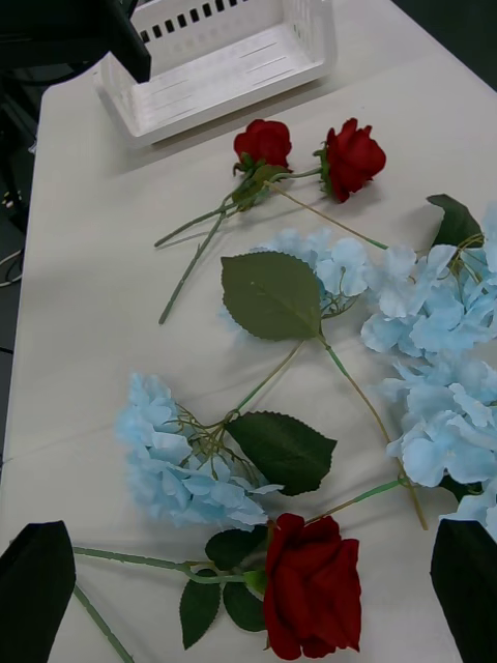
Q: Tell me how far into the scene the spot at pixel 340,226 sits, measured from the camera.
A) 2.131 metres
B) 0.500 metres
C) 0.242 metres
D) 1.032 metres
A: B) 0.500 metres
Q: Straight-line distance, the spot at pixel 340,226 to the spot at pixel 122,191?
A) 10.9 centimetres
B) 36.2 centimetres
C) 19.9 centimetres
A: B) 36.2 centimetres
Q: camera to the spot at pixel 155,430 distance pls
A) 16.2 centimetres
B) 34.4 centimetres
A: B) 34.4 centimetres
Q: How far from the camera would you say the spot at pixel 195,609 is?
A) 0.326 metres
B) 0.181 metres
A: A) 0.326 metres
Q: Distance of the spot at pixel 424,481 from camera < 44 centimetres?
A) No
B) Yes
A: B) Yes
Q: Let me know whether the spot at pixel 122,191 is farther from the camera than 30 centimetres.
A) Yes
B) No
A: A) Yes
